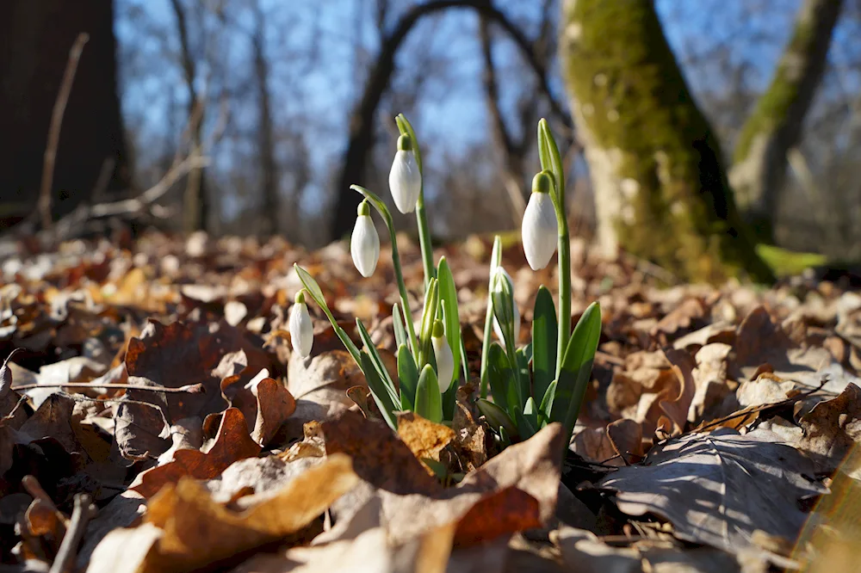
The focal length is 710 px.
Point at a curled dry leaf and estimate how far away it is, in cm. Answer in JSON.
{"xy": [438, 507], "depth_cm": 24.0}
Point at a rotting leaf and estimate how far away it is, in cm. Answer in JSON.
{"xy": [720, 487], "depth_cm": 26.2}
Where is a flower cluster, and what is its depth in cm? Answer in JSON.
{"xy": [437, 335], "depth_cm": 28.6}
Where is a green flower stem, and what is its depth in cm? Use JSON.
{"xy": [564, 242], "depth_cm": 29.4}
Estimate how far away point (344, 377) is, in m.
0.36
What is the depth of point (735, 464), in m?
0.28
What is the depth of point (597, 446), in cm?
33.4
